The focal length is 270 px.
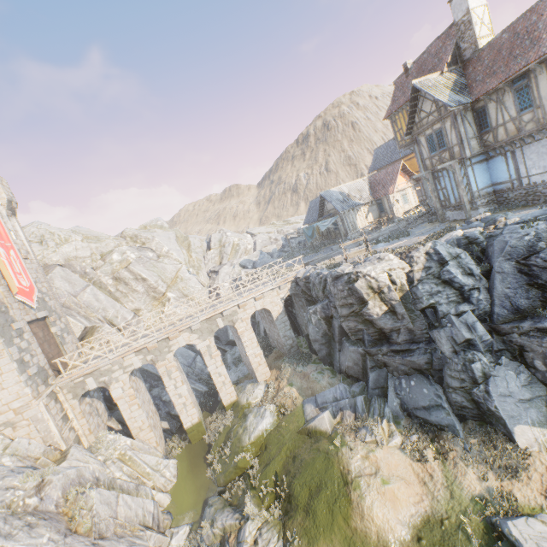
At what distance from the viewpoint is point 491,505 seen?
31.7 ft

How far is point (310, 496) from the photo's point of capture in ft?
39.2

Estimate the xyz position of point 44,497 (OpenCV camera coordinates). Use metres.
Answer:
(-8.89, 8.73, 10.64)

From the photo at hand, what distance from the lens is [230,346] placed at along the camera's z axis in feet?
107

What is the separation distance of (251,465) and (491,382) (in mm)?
12493

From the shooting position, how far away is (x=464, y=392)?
1233 centimetres

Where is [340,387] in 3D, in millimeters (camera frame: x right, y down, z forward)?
(4186, 7118, 17062)

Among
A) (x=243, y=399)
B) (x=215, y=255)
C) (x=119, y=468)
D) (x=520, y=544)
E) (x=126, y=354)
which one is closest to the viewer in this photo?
(x=520, y=544)

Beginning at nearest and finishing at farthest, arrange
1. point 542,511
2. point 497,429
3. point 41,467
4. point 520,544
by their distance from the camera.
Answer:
point 520,544 → point 542,511 → point 497,429 → point 41,467

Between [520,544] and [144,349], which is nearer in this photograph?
[520,544]

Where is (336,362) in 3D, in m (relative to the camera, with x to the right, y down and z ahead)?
(4.27, 6.07, 18.59)

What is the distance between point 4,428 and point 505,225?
27212 millimetres

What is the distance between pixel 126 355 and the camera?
1805 centimetres

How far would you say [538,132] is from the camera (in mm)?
14516

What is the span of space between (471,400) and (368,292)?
254 inches

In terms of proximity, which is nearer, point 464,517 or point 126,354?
point 464,517

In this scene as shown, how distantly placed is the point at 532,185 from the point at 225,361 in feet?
93.0

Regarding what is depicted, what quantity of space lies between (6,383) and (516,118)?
30.4 meters

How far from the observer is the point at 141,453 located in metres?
17.0

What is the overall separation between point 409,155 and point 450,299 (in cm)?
2681

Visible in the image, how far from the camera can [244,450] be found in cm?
1546

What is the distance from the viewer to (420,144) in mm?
20688

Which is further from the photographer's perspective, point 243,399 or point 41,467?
point 243,399
